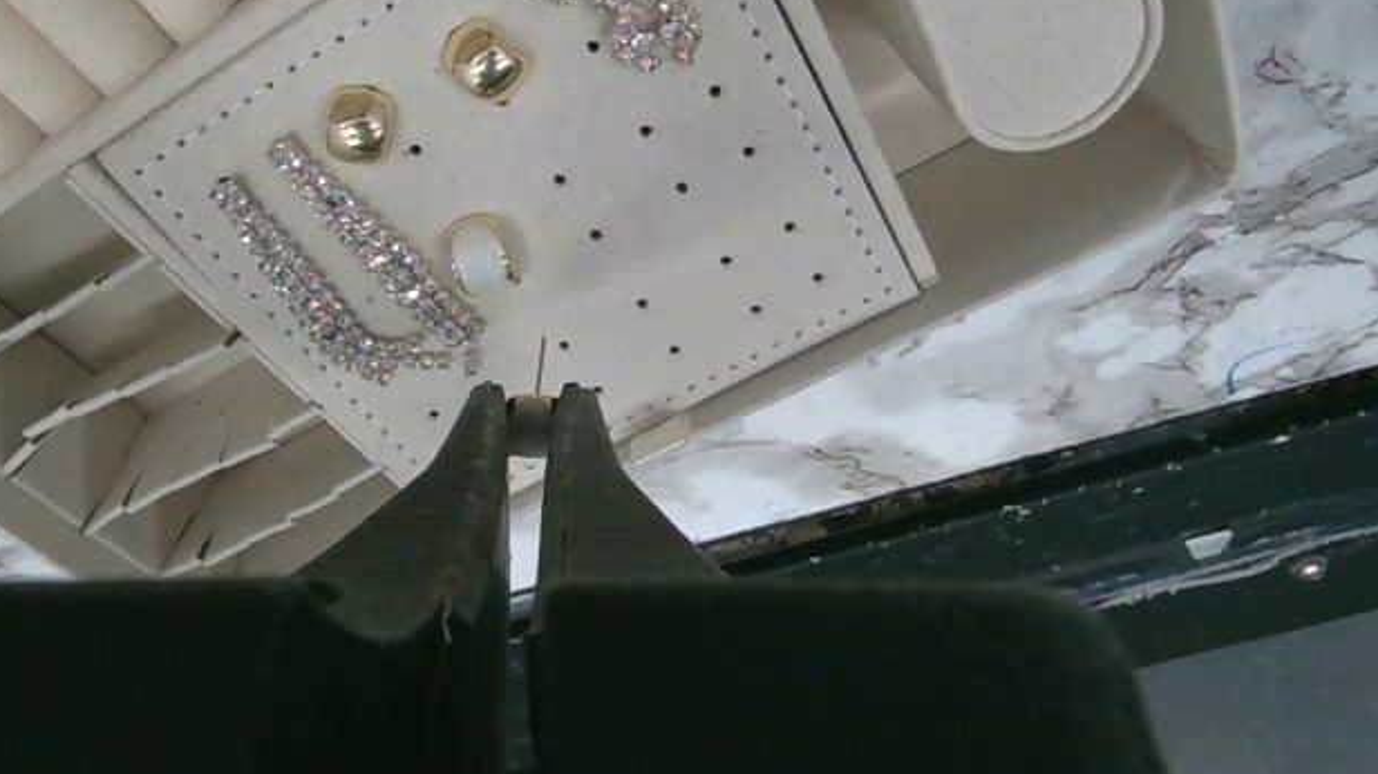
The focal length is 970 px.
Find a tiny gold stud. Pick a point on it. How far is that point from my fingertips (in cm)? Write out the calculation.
Where the fingertips would meet: pixel (539, 407), depth: about 14.9 cm
Tiny gold stud: pixel (363, 106), depth: about 14.6 cm
Ahead = object depth - fingertip depth = 14.6 - 14.9 = -0.3 cm
Right of the fingertips: about -2.6 cm
Down from the fingertips: about -4.6 cm
Distance = sqrt(ahead^2 + right^2 + down^2) = sqrt((-0.3)^2 + (-2.6)^2 + (-4.6)^2) = 5.3 cm
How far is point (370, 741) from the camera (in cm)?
4.6
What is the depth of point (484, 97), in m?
0.146
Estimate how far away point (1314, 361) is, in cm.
30.4
